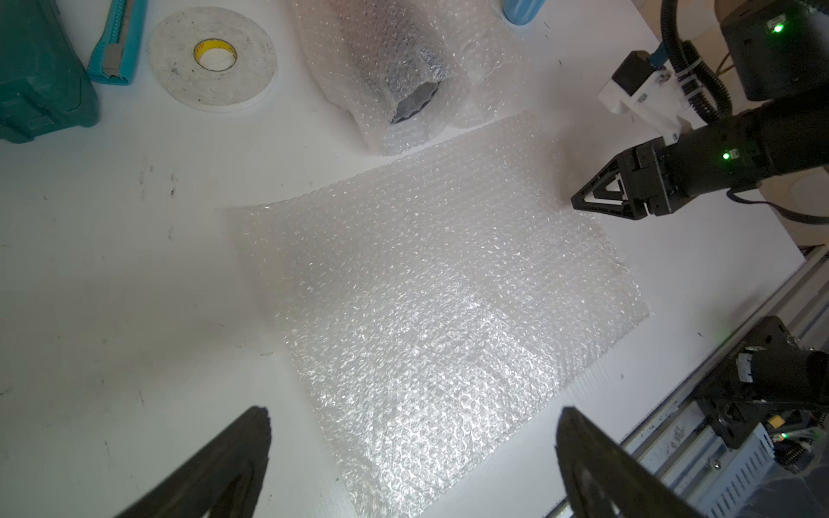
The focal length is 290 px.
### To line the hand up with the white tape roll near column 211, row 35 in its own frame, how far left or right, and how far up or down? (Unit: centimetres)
left by 22 cm, then up by 15 cm

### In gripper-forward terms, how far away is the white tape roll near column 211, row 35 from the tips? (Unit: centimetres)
33 cm

